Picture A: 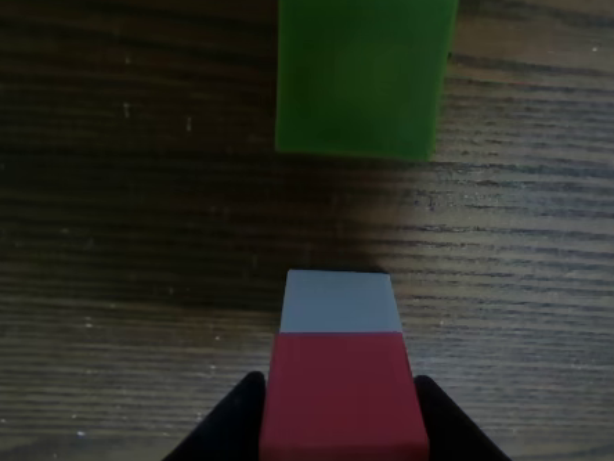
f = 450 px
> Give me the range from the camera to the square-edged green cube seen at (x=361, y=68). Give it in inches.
2.6in.
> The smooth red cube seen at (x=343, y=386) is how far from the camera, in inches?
2.9in.
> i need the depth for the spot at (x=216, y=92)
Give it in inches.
3.7in.
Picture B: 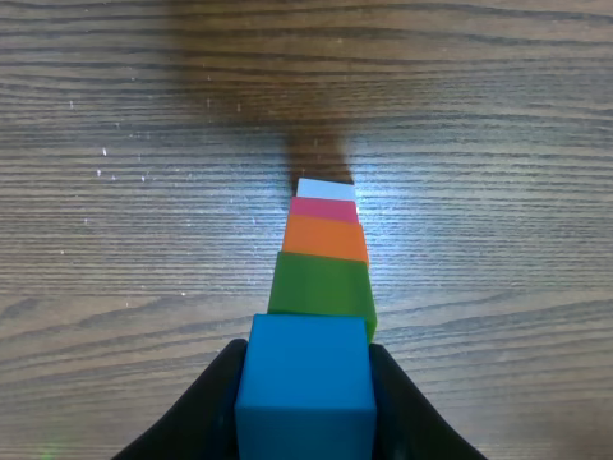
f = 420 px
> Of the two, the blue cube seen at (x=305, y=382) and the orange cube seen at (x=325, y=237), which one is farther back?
The orange cube.
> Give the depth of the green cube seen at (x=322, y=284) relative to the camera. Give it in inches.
4.2in.
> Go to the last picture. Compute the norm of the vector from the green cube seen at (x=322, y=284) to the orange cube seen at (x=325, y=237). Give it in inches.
1.0in.
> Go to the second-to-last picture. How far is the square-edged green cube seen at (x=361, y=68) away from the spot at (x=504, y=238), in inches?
2.5in.
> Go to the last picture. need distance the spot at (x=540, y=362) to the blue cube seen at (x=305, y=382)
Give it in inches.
8.2in.
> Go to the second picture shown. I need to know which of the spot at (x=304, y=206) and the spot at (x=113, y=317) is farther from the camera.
The spot at (x=113, y=317).
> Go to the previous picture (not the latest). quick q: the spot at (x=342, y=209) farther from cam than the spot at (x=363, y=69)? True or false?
True.
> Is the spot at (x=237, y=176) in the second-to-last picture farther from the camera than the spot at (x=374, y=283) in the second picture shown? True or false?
False.
